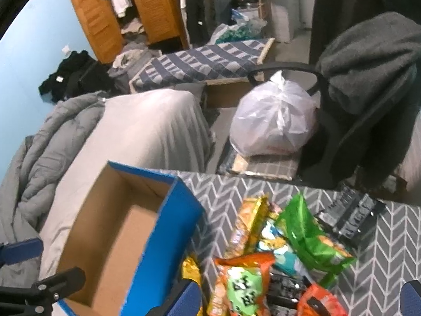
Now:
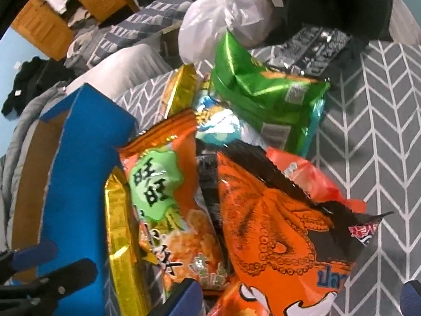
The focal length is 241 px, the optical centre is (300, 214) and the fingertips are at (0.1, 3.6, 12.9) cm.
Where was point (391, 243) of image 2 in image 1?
out of view
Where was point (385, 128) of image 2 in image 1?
[380, 274]
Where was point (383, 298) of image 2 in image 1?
out of view
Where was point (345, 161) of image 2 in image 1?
[352, 292]
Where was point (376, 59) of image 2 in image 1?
[387, 219]
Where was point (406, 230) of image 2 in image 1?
out of view
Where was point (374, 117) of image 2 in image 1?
[375, 266]
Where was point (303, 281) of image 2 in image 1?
out of view
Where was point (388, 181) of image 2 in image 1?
[374, 308]
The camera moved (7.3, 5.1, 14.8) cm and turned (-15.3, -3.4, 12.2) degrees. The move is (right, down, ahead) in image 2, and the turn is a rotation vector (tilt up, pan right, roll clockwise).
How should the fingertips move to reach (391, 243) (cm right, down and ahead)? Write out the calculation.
In image 1: out of view, so can't triangulate
Depth ~ 19.2 cm
Right of the camera ~ 7.7 cm
Down from the camera ~ 2.5 cm
Offset = (right, down, depth) - fingertips = (7.7, 2.5, 19.2) - (0.1, 3.6, 12.9) = (7.6, -1.1, 6.3) cm
If I closed now, would that point be between the fingertips? no
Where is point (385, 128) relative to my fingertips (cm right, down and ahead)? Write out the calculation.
In image 1: (380, 274)
Lens distortion: too large to triangulate
Depth ~ 20.9 cm
Right of the camera ~ 8.1 cm
Down from the camera ~ -8.3 cm
Offset = (right, down, depth) - fingertips = (8.1, -8.3, 20.9) - (0.1, 3.6, 12.9) = (8.0, -11.9, 8.0) cm
If I closed now, would that point be between the fingertips? no
